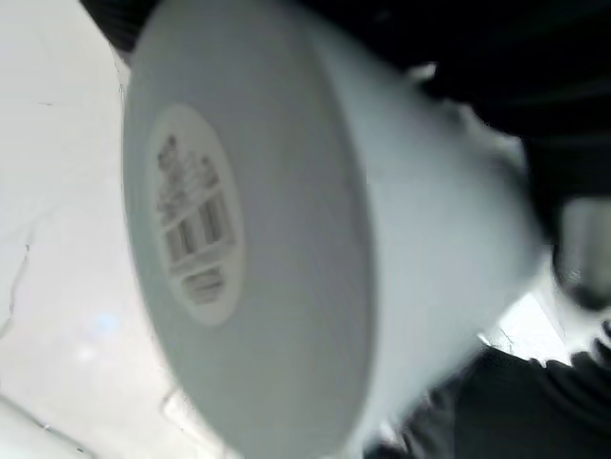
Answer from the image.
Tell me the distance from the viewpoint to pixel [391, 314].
4.8 cm.

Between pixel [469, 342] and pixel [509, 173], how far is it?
4.2 cm.

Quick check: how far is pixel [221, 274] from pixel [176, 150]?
3.2 cm.

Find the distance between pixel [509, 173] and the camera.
7.4 cm.

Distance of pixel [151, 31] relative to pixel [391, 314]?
8.0 cm.

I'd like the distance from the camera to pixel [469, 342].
7.3 cm.

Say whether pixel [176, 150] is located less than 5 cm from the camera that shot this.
No.

